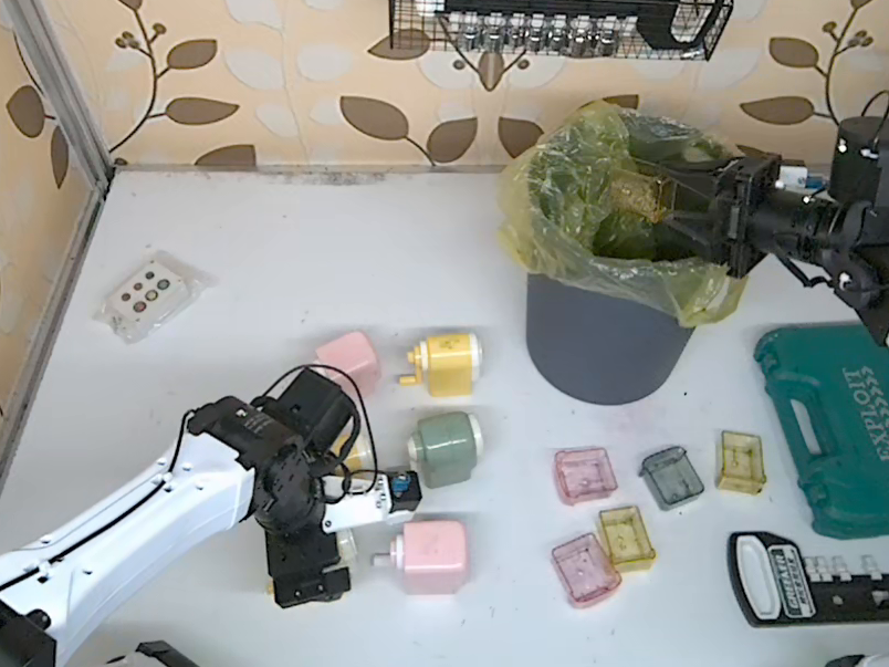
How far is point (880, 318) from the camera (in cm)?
58.9
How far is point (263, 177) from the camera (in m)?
1.225
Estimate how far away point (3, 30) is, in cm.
102.9
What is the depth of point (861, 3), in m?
1.043
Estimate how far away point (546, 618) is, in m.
0.837
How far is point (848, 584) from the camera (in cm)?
84.5
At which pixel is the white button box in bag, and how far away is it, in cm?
(155, 288), 105.1 cm
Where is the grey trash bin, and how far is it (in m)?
(589, 348), 1.009 m
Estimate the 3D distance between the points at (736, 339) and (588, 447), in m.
0.250
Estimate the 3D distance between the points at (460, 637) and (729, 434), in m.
0.374
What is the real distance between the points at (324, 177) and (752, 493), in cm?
71.7
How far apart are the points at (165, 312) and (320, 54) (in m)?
0.399
